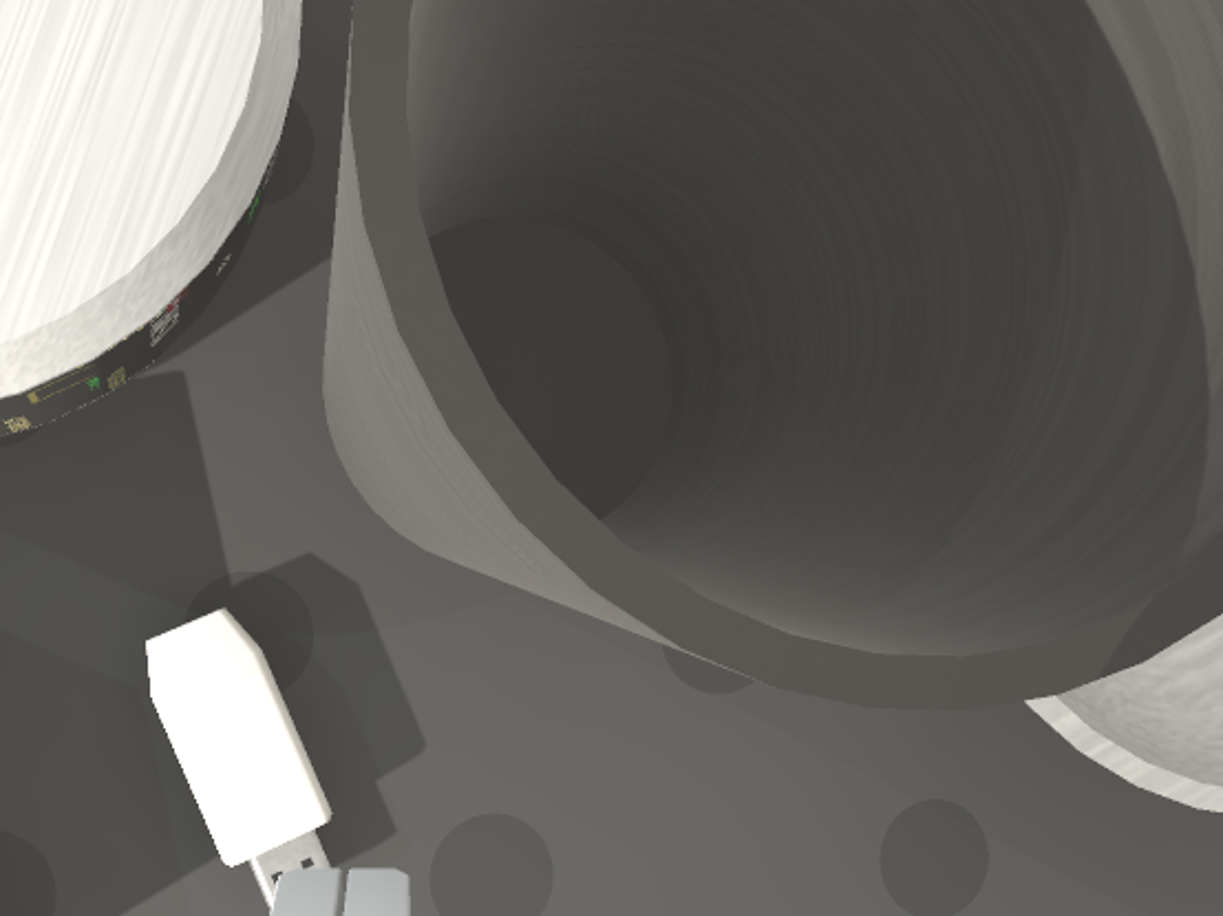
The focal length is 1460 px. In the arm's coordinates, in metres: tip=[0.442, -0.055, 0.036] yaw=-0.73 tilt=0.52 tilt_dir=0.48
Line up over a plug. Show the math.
Plug: at (239, 747)
Where the gripper would land: (312, 836)
Offset right in the picture: about -0.008 m
Offset up in the picture: about 0.010 m
Picture right, in the arm's axes = (cos(yaw), sin(yaw)) = (cos(-0.73), sin(-0.73)) = (0.745, -0.667)
Picture up, in the arm's axes = (-sin(yaw), cos(yaw)) = (0.667, 0.745)
Move = offset right * picture right + offset up * picture up = -0.008 * (0.745, -0.667) + 0.010 * (0.667, 0.745) = (0.001, 0.013) m
New position = tip + move = (0.442, -0.055) + (0.001, 0.013) = (0.443, -0.042) m
Length of the move = sqrt(0.001^2 + 0.013^2) = 0.013 m
Already lined up (within 0.02 m)? 0.013 < 0.02, so yes
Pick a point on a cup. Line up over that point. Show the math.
Cup: at (813, 303)
Where the gripper would land: (312, 836)
Offset right in the picture: about 0.048 m
Offset up in the picture: about 0.058 m
Picture right, in the arm's axes = (cos(yaw), sin(yaw)) = (cos(-0.73), sin(-0.73)) = (0.745, -0.667)
Picture up, in the arm's axes = (-sin(yaw), cos(yaw)) = (0.667, 0.745)
Move = offset right * picture right + offset up * picture up = 0.048 * (0.745, -0.667) + 0.058 * (0.667, 0.745) = (0.074, 0.011) m
New position = tip + move = (0.442, -0.055) + (0.074, 0.011) = (0.516, -0.044) m
Length of the move = sqrt(0.074^2 + 0.011^2) = 0.075 m
Already lined up (within 0.02 m)? 0.075 >= 0.02, so no
